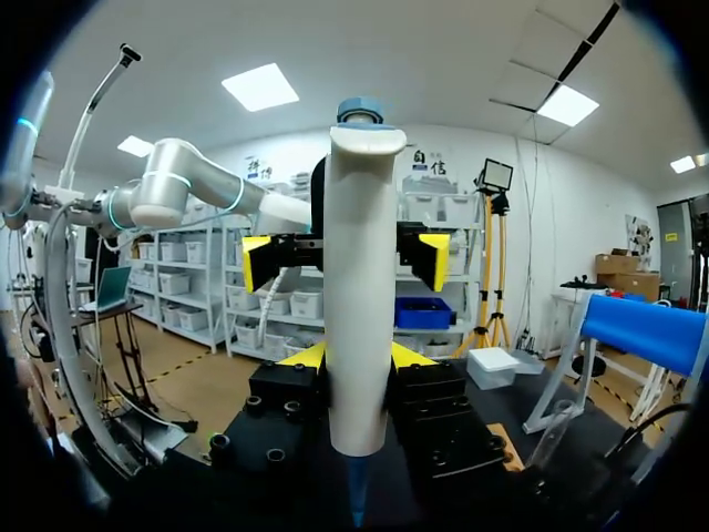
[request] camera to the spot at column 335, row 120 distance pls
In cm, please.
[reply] 233.8 centimeters
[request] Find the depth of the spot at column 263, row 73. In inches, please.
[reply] 55.1 inches
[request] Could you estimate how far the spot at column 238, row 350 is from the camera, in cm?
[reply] 204.4 centimeters
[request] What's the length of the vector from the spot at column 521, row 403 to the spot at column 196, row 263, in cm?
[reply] 274.7 centimeters
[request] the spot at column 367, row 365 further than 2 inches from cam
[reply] yes
